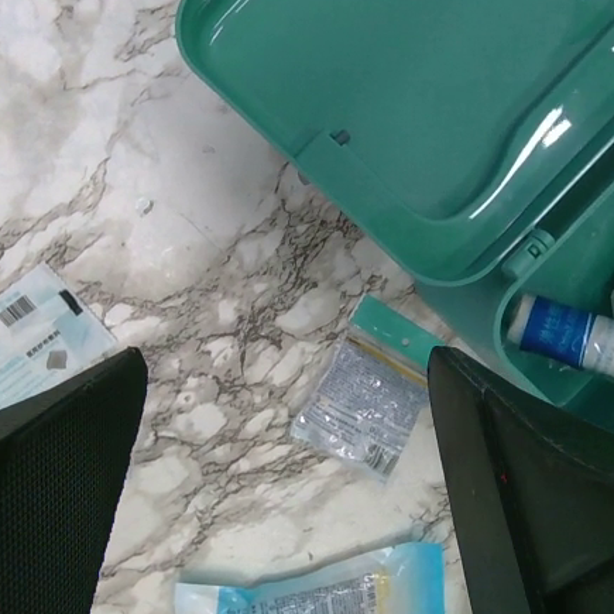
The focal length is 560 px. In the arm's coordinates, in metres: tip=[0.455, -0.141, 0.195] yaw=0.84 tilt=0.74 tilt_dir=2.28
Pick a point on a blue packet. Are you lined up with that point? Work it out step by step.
Blue packet: at (391, 583)
Spot straight below the gripper: (262, 281)
Error right in the picture ~ 0.079 m
Error up in the picture ~ -0.195 m
Picture right, in the arm's axes = (cos(yaw), sin(yaw)) = (cos(0.84), sin(0.84)) = (0.667, 0.745)
Picture up, in the arm's axes = (-sin(yaw), cos(yaw)) = (-0.745, 0.667)
Move = error right * picture right + error up * picture up = 0.079 * (0.667, 0.745) + (-0.195) * (-0.745, 0.667) = (0.198, -0.071) m
Target = tip + move = (0.455, -0.141) + (0.198, -0.071) = (0.653, -0.212) m
Distance to move = sqrt(0.198**2 + (-0.071)**2) = 0.210 m
Lined up (within 0.02 m)? 0.210 >= 0.02, so no
